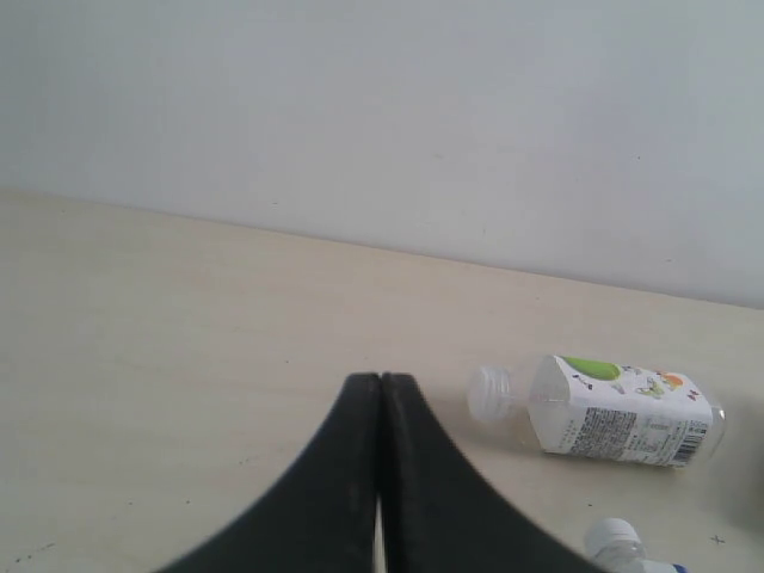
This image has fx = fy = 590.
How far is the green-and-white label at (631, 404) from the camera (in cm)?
43.8
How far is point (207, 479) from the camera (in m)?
0.358
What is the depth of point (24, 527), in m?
0.308
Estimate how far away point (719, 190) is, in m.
0.713
